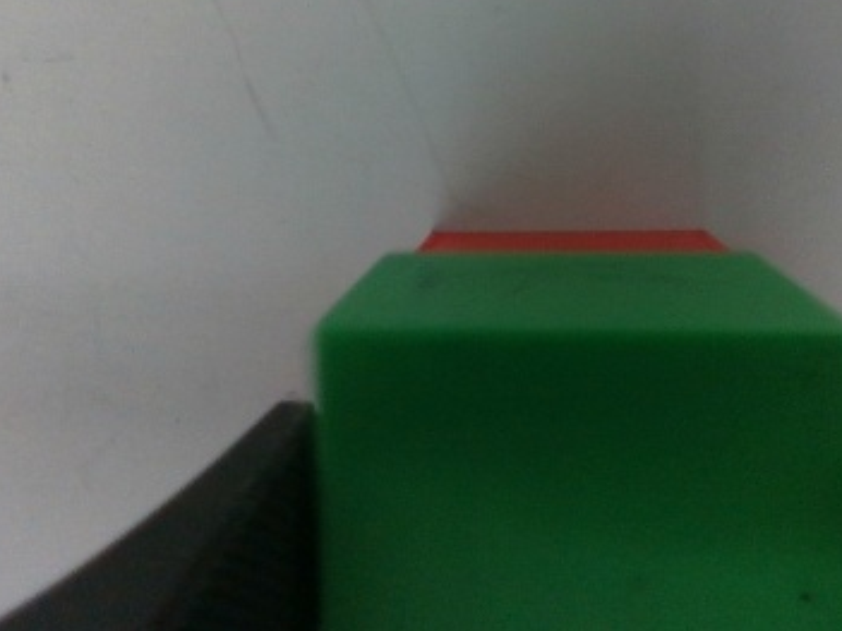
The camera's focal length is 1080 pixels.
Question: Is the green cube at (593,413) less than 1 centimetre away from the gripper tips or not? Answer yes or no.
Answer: no

